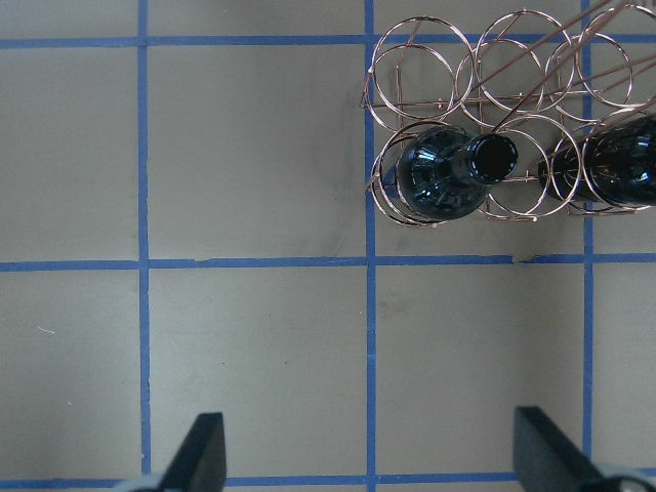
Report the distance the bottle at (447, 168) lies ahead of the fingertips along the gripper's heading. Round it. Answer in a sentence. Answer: Along the gripper's pointing direction, the bottle at (447, 168) lies ahead of the fingertips by 16 cm.
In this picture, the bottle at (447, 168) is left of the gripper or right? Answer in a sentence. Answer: With the gripper as reference, the bottle at (447, 168) sits to the right.
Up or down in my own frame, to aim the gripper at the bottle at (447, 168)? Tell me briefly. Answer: Move the gripper up.
